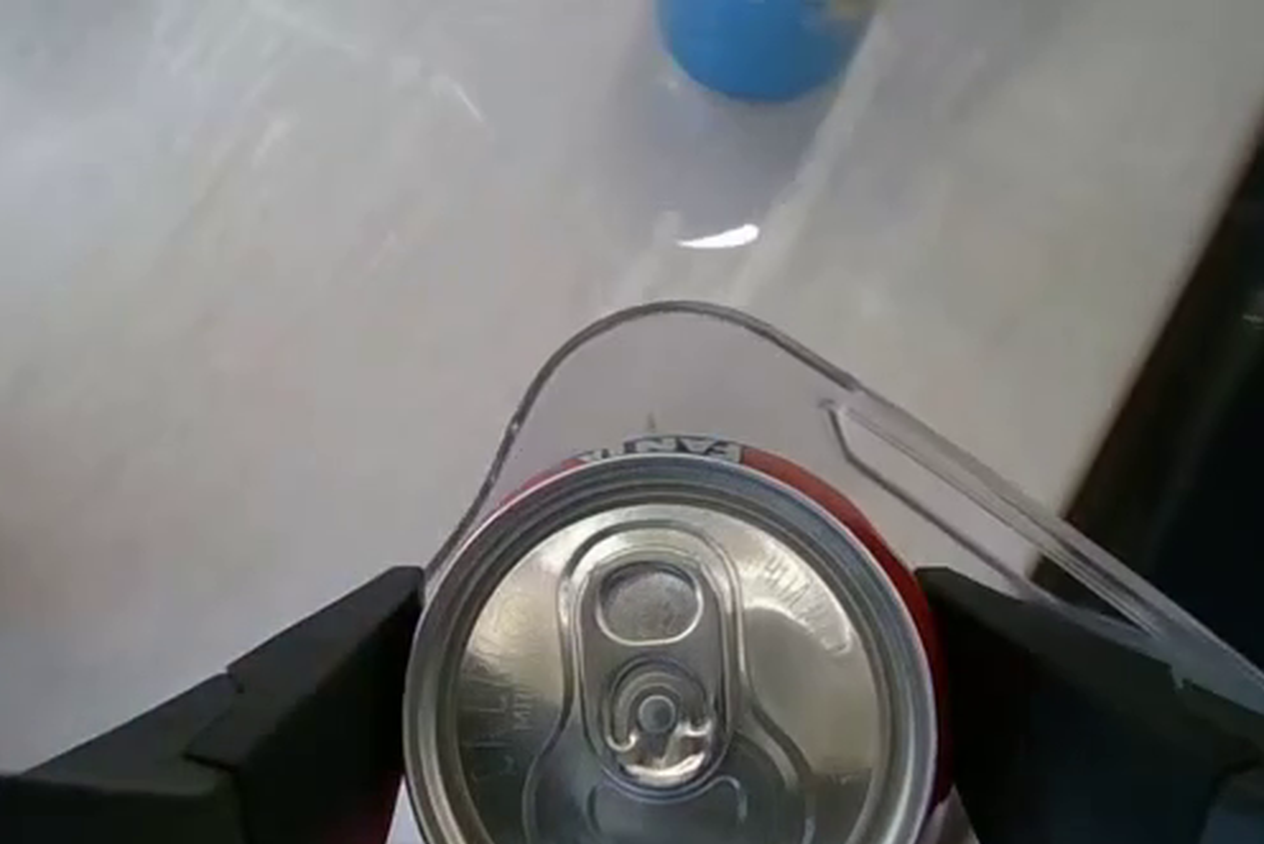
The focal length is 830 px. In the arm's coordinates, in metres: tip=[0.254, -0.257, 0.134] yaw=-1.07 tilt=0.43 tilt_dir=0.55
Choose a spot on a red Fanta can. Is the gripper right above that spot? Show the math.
Red Fanta can: pixel (666, 689)
Where the gripper would land: (683, 610)
Offset right in the image ≈ -0.003 m
Offset up in the image ≈ -0.006 m
Image right, in the arm's axes = (cos(yaw), sin(yaw)) = (cos(-1.07), sin(-1.07)) = (0.480, -0.877)
Image up, in the arm's axes = (-sin(yaw), cos(yaw)) = (0.877, 0.480)
Move = offset right · image right + offset up · image up = -0.003 · (0.480, -0.877) + (-0.006) · (0.877, 0.480) = (-0.007, 0.000) m
New position = tip + move = (0.254, -0.257) + (-0.007, 0.000) = (0.247, -0.257) m
Length of the move = √((-0.007)² + 0.000²) = 0.007 m
Lined up (within 0.02 m)? 0.007 < 0.02, so yes
